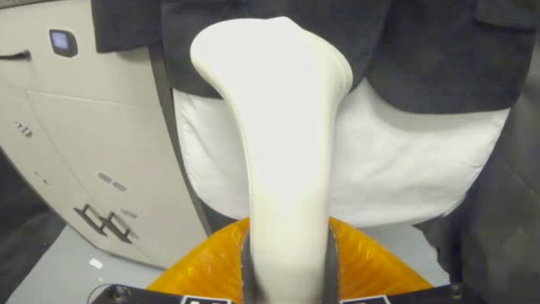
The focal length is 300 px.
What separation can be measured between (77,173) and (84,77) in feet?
0.858

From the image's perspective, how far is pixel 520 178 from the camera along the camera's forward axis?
55.6 cm

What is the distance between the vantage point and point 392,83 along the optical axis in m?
0.239

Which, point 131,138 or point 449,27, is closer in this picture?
point 449,27

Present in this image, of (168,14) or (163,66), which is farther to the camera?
(163,66)

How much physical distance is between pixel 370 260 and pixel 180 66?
224 millimetres

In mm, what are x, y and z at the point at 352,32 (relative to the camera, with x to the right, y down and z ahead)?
(63, -104, 206)

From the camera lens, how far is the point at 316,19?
0.665 feet

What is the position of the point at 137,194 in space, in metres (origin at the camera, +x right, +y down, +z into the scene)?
(-0.231, 0.094, 0.488)

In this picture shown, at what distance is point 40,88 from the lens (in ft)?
1.041

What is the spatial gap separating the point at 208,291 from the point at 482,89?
29.1cm

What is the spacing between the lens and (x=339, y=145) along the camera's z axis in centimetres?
28.7

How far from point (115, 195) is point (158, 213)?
0.089 meters

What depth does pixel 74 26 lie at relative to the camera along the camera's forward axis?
0.246 m

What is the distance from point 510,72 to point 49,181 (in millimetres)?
797

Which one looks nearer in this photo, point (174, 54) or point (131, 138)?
point (174, 54)

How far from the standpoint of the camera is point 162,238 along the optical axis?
2.076ft

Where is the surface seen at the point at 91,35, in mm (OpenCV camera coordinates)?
(-194, -129, 254)

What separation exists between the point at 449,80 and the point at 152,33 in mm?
273

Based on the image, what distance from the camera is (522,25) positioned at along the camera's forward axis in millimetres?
181

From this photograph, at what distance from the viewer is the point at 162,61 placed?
0.894 feet

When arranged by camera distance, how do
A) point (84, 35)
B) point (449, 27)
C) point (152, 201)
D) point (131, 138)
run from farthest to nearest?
1. point (152, 201)
2. point (131, 138)
3. point (84, 35)
4. point (449, 27)

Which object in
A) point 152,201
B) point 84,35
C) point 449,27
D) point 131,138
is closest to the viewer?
point 449,27
